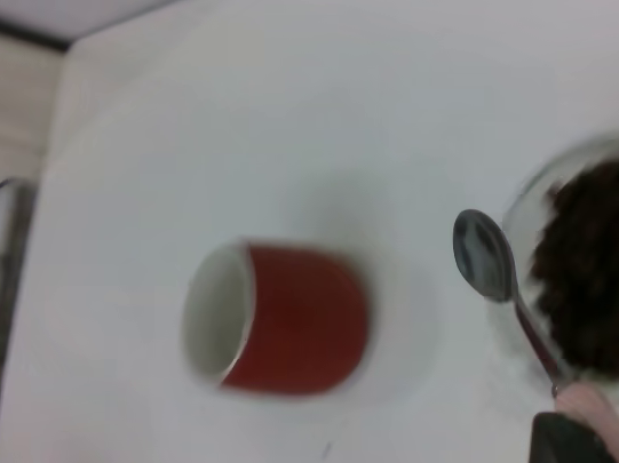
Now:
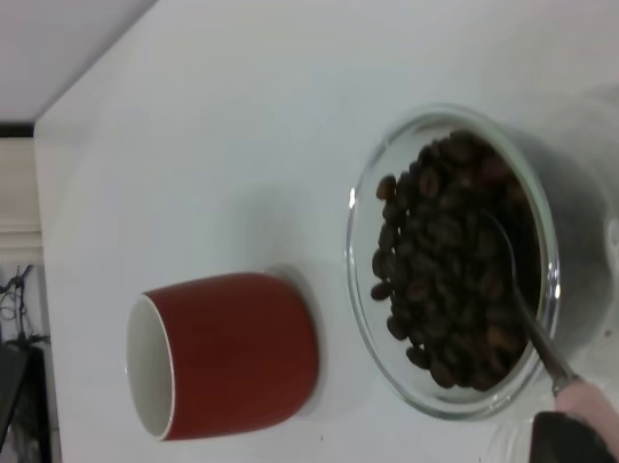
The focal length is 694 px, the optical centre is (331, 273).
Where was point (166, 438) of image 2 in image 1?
[222, 382]
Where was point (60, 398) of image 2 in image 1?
[22, 321]
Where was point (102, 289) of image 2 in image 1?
[111, 225]
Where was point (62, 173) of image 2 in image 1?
[91, 100]
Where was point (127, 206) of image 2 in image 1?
[168, 152]
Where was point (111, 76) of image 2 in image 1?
[185, 22]
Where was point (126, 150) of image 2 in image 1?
[182, 98]
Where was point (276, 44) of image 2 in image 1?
[399, 42]
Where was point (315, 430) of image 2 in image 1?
[341, 411]
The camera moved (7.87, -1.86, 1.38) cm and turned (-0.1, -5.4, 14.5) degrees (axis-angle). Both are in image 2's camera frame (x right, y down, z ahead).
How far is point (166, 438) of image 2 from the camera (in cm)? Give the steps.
In image 1: (222, 382)
Lens distortion: small
With the camera's turn undone = (222, 382) rotated by (0.1, 5.4, -14.5) degrees = (318, 395)
Shift in x = 318 − 166 = 152 px
Pixels from centre = 318 − 331 = -13 px
Depth = (focal length × move right − pixels from centre × move ahead) ÷ shift = (694 × 7.87 − (-13) × 1.38) ÷ 152 = (5461.78 − (-17.94)) ÷ 152 = 5479.72 ÷ 152 = 36.1 cm
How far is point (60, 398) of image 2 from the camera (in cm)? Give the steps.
In image 1: (22, 321)
Lens distortion: small
With the camera's turn undone = (22, 321) rotated by (0.1, 5.4, -14.5) degrees = (117, 383)
Shift in x = 117 − 60 = 57 px
Pixels from centre = 117 − 331 = -214 px
Depth = (focal length × move right − pixels from centre × move ahead) ÷ shift = (694 × 7.87 − (-214) × 1.38) ÷ 57 = (5461.78 − (-295.32)) ÷ 57 = 5757.1 ÷ 57 = 101.0 cm
